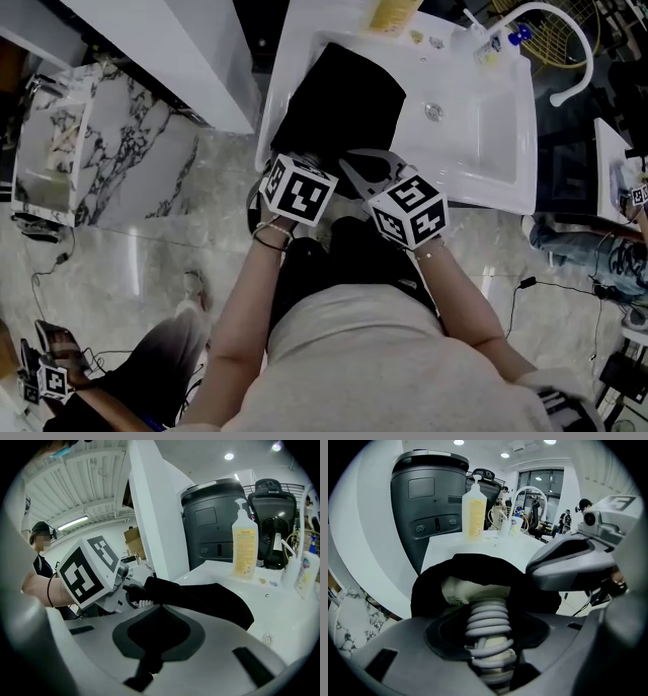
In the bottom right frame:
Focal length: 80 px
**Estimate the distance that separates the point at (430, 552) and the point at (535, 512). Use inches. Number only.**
77.0

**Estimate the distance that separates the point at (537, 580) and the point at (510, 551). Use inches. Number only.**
16.7

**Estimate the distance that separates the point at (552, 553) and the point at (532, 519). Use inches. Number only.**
74.8

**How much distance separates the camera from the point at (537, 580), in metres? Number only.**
0.065

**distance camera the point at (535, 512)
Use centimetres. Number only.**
124.6

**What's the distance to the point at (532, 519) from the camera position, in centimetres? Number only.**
137.2

